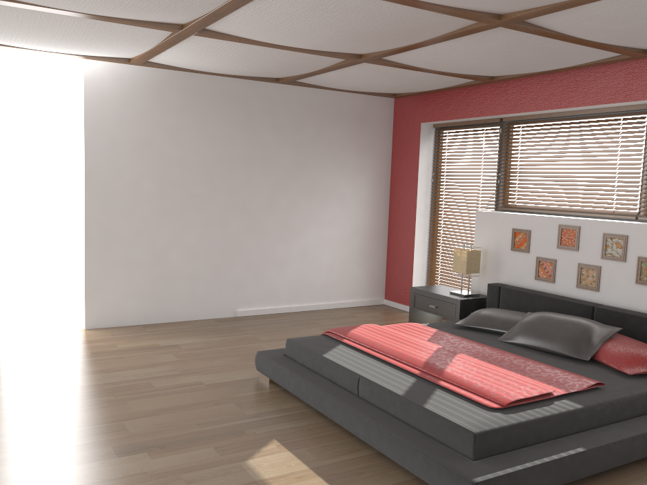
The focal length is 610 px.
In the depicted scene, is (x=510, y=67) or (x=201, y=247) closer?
(x=510, y=67)

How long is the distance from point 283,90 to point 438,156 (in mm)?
1832

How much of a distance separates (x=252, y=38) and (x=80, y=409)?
8.66ft

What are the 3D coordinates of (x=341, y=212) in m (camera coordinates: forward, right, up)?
(6.88, 0.21, 0.33)

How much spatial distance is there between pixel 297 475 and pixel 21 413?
1.77 metres

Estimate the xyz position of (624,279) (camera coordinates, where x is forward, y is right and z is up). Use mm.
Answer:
(4589, 2247, -278)

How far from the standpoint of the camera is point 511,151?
5837mm

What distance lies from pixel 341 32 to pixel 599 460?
273 centimetres

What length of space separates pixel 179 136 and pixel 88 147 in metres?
0.84

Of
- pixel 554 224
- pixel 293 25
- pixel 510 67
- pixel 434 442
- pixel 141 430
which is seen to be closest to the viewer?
pixel 434 442

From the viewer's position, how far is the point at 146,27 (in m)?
3.94

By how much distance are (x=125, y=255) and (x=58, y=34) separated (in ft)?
7.27

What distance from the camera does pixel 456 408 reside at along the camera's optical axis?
3063 millimetres

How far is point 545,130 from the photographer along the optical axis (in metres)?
5.58

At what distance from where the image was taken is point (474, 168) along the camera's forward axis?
6274 mm

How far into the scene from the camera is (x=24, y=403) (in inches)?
147

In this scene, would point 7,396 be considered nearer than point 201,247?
Yes

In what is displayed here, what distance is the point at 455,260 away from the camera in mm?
5699

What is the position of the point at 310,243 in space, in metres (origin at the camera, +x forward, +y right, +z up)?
(6.71, -0.15, -0.02)

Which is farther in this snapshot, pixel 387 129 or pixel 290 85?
pixel 387 129

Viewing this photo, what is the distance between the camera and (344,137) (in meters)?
6.80

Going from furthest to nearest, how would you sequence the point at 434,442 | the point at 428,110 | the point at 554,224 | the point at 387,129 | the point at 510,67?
the point at 387,129, the point at 428,110, the point at 554,224, the point at 510,67, the point at 434,442

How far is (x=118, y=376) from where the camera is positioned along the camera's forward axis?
430 cm
